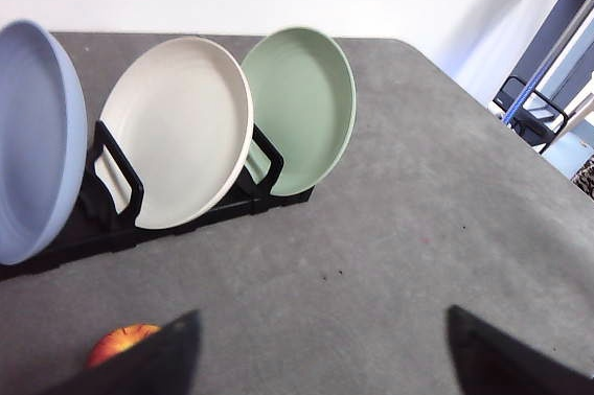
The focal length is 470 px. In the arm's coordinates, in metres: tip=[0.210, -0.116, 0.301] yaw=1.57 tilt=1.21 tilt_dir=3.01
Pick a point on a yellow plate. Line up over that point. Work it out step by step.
Yellow plate: pixel (176, 132)
Where the gripper would land: below the picture
Error right in the picture ≈ -0.097 m
Error up in the picture ≈ 0.361 m
Picture right, in the arm's axes = (cos(yaw), sin(yaw)) = (cos(1.57), sin(1.57)) = (0.001, 1.000)
Picture up, in the arm's axes = (-sin(yaw), cos(yaw)) = (-1.000, 0.001)
Move = error right · picture right + error up · picture up = -0.097 · (0.001, 1.000) + 0.361 · (-1.000, 0.001) = (-0.361, -0.097) m
Target = tip + move = (0.210, -0.116) + (-0.361, -0.097) = (-0.151, -0.213) m
Distance to move = √((-0.361)² + (-0.097)²) = 0.374 m
Lined up before moving (within 0.02 m)? 0.374 ≥ 0.02, so no
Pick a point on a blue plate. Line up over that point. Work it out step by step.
Blue plate: pixel (24, 133)
Where the gripper would land: below the picture
Error right in the picture ≈ -0.217 m
Error up in the picture ≈ 0.297 m
Picture right, in the arm's axes = (cos(yaw), sin(yaw)) = (cos(1.57), sin(1.57)) = (0.001, 1.000)
Picture up, in the arm's axes = (-sin(yaw), cos(yaw)) = (-1.000, 0.001)
Move = error right · picture right + error up · picture up = -0.217 · (0.001, 1.000) + 0.297 · (-1.000, 0.001) = (-0.297, -0.217) m
Target = tip + move = (0.210, -0.116) + (-0.297, -0.217) = (-0.087, -0.333) m
Distance to move = √((-0.297)² + (-0.217)²) = 0.368 m
Lined up before moving (within 0.02 m)? 0.368 ≥ 0.02, so no
